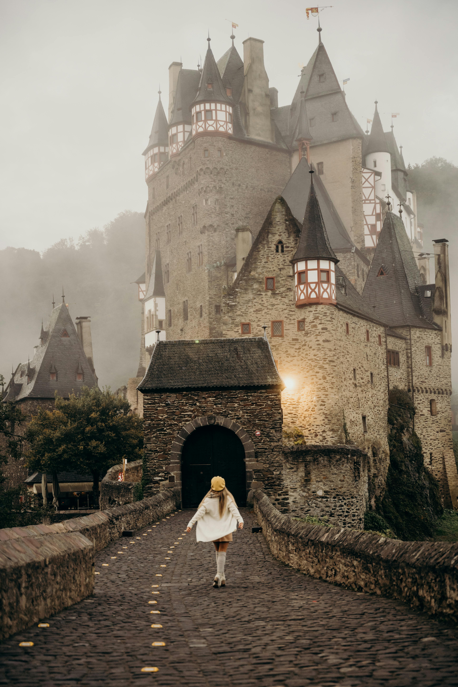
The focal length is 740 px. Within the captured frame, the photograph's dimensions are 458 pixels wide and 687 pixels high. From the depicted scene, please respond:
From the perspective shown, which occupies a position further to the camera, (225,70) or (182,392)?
(225,70)

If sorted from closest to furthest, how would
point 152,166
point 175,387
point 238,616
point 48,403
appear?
point 238,616 → point 175,387 → point 48,403 → point 152,166

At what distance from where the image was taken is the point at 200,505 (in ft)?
28.8

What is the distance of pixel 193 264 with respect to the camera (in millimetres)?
52281

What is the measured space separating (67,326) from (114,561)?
46.8 meters

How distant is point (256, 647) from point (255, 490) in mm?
15133

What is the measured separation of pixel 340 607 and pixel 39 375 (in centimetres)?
4819

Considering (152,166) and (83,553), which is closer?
(83,553)

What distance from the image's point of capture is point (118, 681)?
4.66 meters

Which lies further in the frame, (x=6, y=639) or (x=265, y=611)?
(x=265, y=611)

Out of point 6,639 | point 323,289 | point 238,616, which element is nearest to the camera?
point 6,639

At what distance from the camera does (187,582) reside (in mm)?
9172

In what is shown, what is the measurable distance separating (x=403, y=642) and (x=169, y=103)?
61.2 metres

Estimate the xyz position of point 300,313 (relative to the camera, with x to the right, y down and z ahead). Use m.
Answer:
(3.14, -1.32, 32.19)

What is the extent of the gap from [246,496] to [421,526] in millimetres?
16200

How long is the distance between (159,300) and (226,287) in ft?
70.3

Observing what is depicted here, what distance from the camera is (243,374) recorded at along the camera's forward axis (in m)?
22.5

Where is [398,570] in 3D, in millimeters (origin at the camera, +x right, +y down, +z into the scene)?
(1561, 2089, 6750)

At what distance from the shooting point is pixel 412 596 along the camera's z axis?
6.43 meters

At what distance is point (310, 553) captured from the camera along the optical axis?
9.31 m

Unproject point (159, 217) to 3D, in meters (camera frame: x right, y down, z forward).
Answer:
(-5.53, -10.13, 58.91)

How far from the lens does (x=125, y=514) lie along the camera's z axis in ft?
46.2

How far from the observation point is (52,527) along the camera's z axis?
793cm
